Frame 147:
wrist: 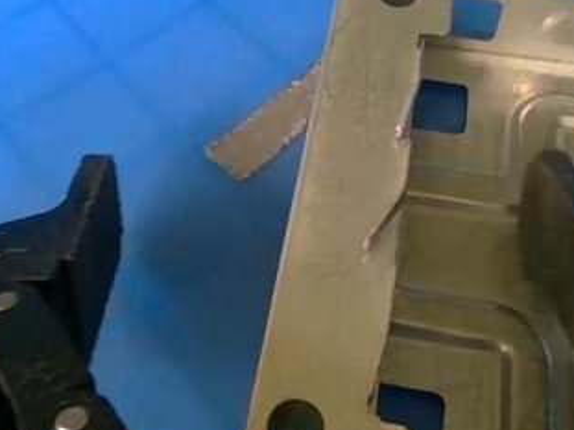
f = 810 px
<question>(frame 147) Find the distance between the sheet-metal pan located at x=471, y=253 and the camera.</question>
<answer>about 7 inches</answer>
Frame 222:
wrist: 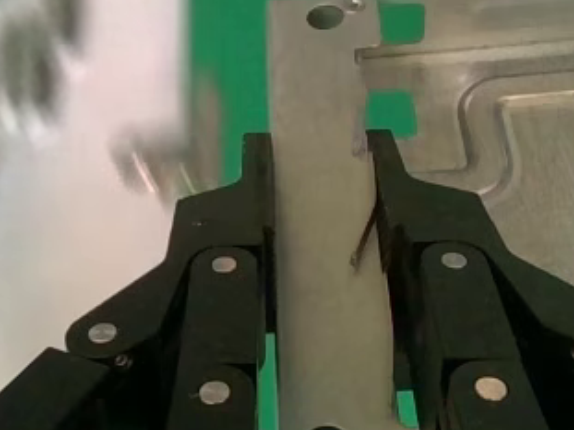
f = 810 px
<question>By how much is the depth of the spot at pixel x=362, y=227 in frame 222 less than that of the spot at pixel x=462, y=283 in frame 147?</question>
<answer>1 inch</answer>
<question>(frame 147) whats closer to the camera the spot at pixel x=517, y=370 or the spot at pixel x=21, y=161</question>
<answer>the spot at pixel x=517, y=370</answer>
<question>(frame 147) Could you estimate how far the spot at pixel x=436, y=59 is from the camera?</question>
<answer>about 8 inches</answer>
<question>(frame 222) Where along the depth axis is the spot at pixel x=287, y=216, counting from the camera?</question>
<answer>about 6 inches</answer>
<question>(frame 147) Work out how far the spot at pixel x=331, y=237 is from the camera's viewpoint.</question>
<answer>about 6 inches</answer>
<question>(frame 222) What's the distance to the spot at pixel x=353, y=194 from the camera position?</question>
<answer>about 6 inches</answer>
